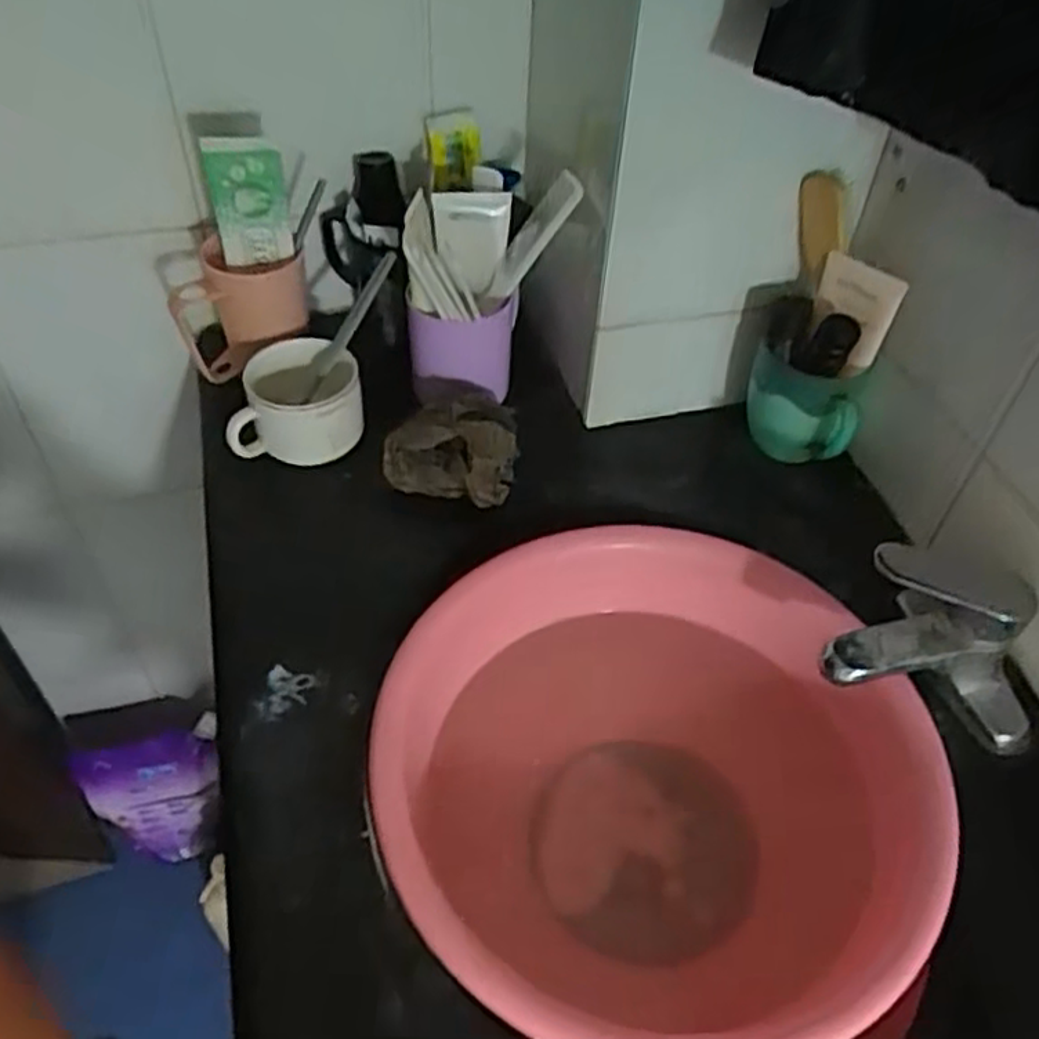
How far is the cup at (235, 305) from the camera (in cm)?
72.9
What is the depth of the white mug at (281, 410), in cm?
71.2
